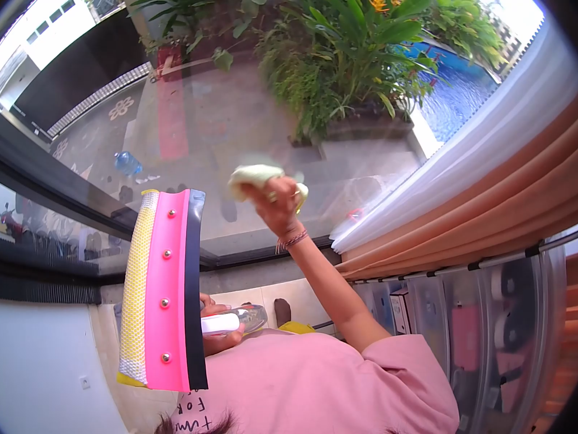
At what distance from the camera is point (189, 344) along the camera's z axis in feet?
0.56

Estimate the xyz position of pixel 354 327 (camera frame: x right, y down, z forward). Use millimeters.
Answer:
(119, 192, 345)

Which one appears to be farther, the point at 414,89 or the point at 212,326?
the point at 414,89

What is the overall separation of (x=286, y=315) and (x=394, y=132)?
78.10 inches

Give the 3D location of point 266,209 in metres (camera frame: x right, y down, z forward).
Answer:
(-0.036, -0.013, 0.358)

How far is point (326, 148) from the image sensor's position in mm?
2118

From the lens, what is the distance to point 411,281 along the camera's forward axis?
660mm

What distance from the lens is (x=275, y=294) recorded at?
131.8cm

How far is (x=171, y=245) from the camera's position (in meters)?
0.23

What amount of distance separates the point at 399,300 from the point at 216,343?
71.6 cm

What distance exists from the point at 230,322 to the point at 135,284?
0.429ft

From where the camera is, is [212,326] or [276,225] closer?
[212,326]

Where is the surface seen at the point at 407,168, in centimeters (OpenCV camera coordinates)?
(128.3, -52.6, 211.8)

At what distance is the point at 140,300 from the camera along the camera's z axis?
17.4 centimetres

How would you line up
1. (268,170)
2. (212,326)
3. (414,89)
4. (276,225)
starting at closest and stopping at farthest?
(212,326), (268,170), (276,225), (414,89)

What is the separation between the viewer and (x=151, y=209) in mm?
241

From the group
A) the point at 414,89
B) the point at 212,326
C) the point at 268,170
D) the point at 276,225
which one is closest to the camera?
the point at 212,326

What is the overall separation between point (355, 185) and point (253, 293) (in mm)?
1137

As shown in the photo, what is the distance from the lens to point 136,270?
0.618 feet

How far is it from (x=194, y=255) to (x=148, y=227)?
0.07 m

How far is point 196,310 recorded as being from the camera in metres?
0.19

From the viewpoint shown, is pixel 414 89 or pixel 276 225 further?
pixel 414 89

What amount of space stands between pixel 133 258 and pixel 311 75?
2.27m
